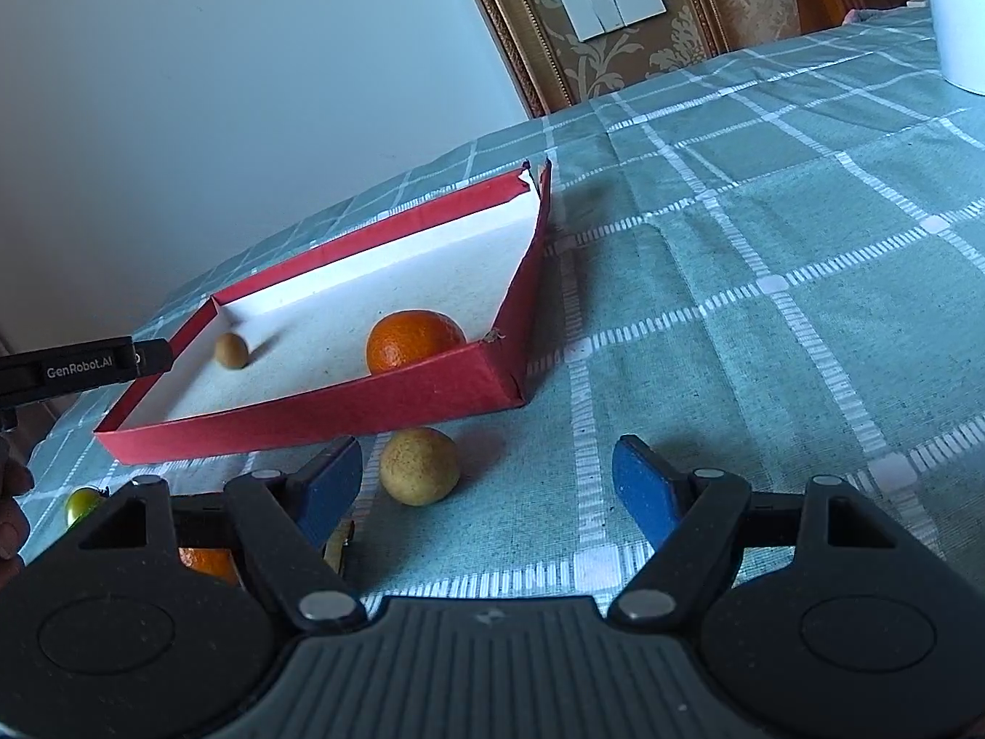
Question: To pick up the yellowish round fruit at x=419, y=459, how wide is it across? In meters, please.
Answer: 0.028 m

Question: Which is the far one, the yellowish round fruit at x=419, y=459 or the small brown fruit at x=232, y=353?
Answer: the small brown fruit

